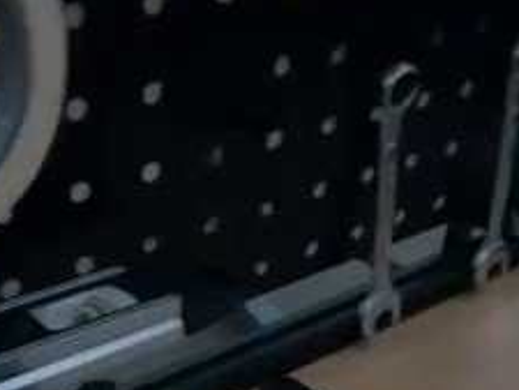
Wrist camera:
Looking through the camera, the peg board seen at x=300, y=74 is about 33.1 cm away.
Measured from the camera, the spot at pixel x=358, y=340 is 41.0 cm away.
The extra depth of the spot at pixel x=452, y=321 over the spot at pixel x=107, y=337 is 21.1 cm.
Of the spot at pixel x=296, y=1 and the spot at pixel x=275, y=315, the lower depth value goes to the spot at pixel x=296, y=1.
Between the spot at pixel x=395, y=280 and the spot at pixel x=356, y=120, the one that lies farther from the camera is the spot at pixel x=395, y=280.
